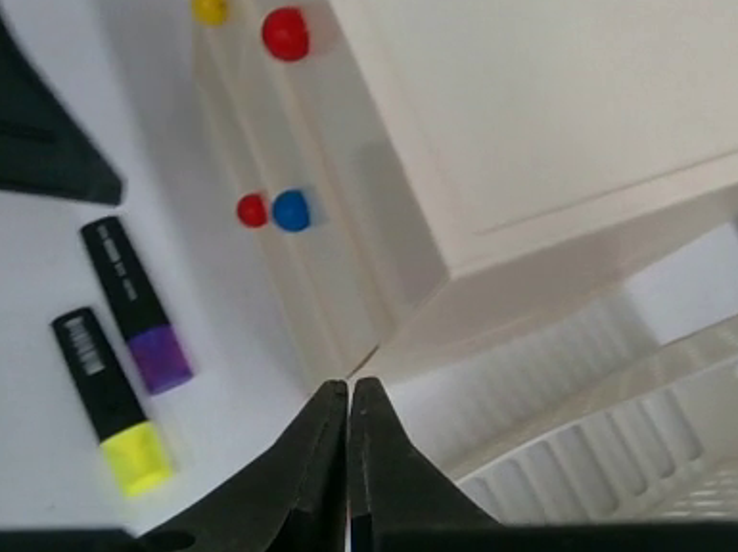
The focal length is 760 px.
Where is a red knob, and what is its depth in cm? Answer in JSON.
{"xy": [284, 33], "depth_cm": 26.3}
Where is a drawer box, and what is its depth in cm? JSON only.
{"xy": [560, 73], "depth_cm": 24.1}
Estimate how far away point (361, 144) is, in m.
0.246
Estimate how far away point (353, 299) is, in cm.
30.7
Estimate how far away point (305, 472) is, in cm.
9.8
